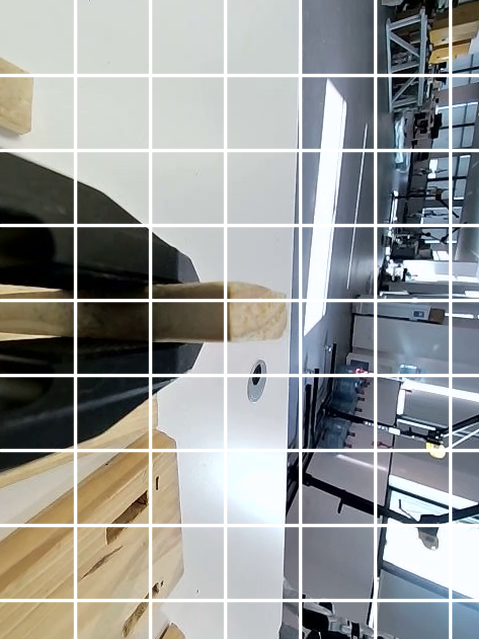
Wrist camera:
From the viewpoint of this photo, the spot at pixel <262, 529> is 52 centimetres away.
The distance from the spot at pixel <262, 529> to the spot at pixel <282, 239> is 48 centimetres.
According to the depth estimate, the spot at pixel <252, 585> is 52 centimetres from the camera.
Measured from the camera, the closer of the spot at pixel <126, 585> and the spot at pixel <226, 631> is the spot at pixel <126, 585>.
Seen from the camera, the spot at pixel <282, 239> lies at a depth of 45 centimetres.
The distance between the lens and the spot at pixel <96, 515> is 18 centimetres.
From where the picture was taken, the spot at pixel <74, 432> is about 5 centimetres away.
